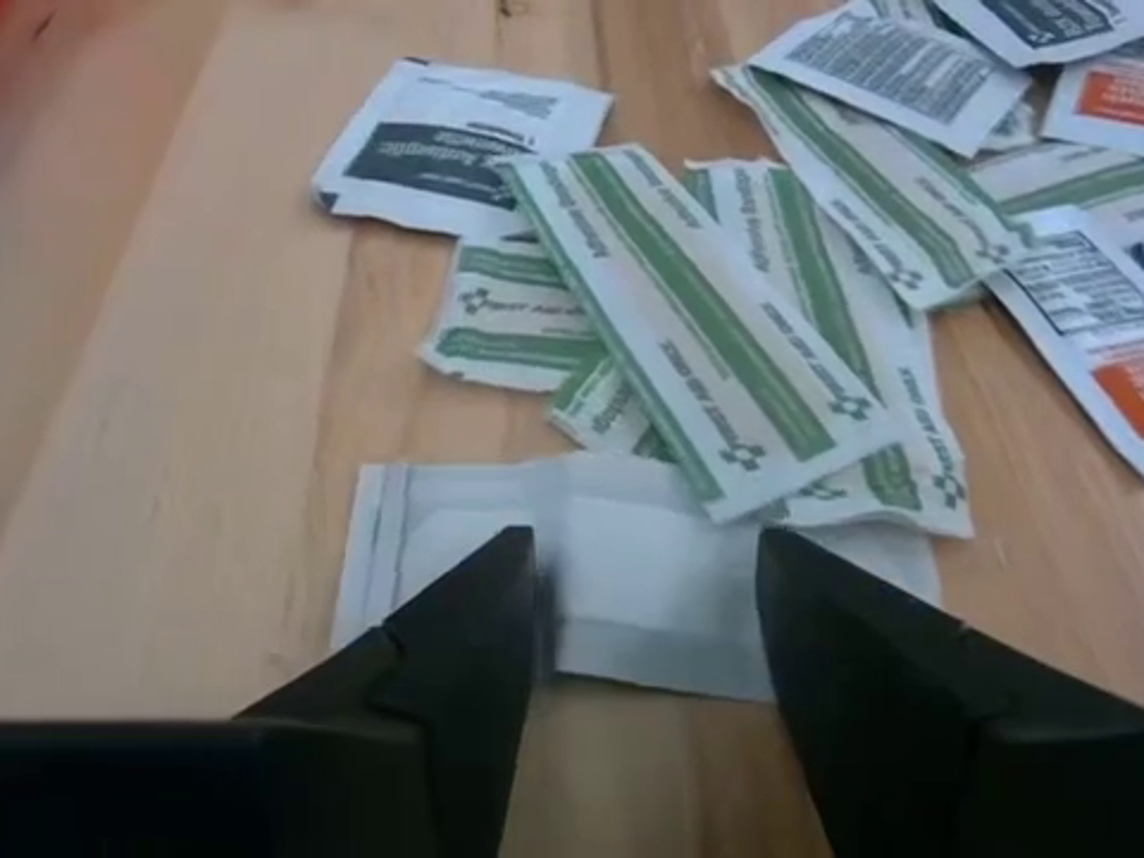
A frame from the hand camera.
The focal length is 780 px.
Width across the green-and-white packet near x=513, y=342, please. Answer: 1.0 inches
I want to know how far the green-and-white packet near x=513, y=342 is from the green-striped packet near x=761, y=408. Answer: 1.5 inches
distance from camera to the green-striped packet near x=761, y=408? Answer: 4.2 inches
